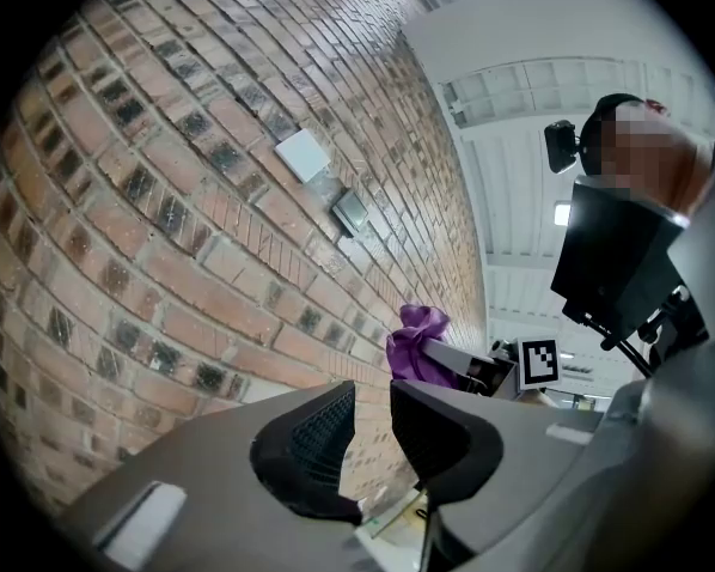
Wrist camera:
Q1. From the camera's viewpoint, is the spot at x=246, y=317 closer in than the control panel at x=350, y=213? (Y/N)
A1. Y

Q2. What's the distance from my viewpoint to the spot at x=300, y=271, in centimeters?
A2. Along the camera's viewing axis, the spot at x=300, y=271 is 34.3 centimeters out.

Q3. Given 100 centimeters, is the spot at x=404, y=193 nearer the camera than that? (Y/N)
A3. Y

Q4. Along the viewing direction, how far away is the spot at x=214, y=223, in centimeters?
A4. The spot at x=214, y=223 lies at roughly 23.1 centimeters from the camera.

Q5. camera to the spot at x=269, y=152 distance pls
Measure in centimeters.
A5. The spot at x=269, y=152 appears at a camera distance of 26.4 centimeters.

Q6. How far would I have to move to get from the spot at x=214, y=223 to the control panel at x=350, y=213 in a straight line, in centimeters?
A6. A string stretched from the spot at x=214, y=223 to the control panel at x=350, y=213 would measure 27.2 centimeters.

